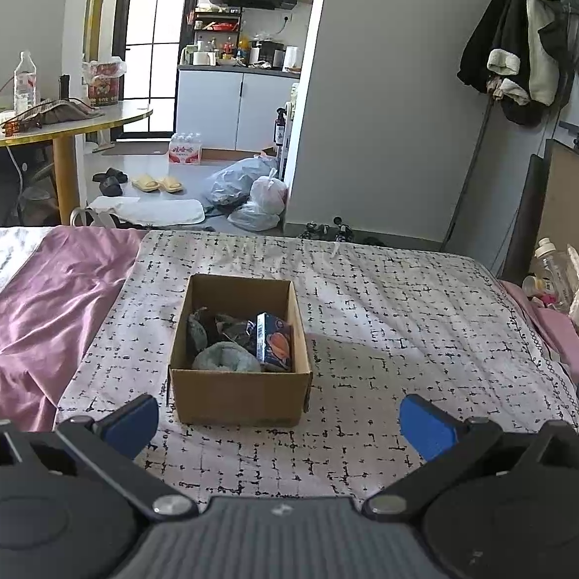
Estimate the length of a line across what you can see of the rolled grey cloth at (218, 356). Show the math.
Actual size ≈ 7.2 cm
Endpoints: (197, 355), (257, 358)
Size in the image = √((257 − 197)² + (358 − 355)²) = 60 px
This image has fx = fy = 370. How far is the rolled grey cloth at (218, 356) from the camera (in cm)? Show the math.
Depth = focal length × actual size / size in the image = 370 × 7.2 / 60 = 44.4 cm
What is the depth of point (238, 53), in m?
2.400
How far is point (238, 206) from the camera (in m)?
1.878
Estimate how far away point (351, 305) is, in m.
0.688
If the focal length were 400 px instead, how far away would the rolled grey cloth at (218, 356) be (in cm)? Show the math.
Depth = focal length × actual size / size in the image = 400 × 7.2 / 60 = 48.0 cm
